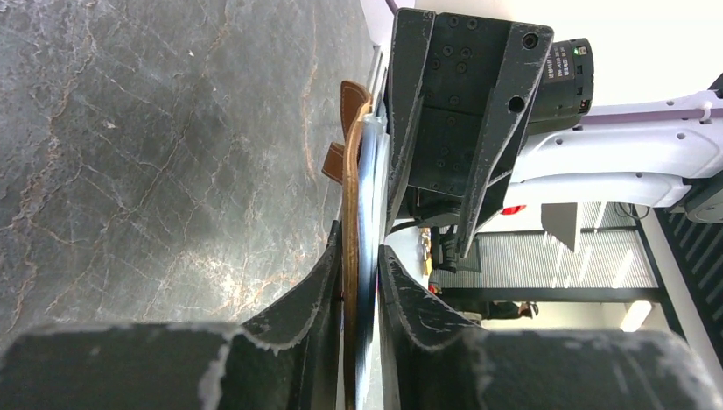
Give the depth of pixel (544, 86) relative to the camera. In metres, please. 0.264
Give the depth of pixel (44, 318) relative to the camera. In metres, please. 0.135
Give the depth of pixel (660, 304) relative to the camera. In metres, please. 3.461
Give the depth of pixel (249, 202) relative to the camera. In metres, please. 0.259
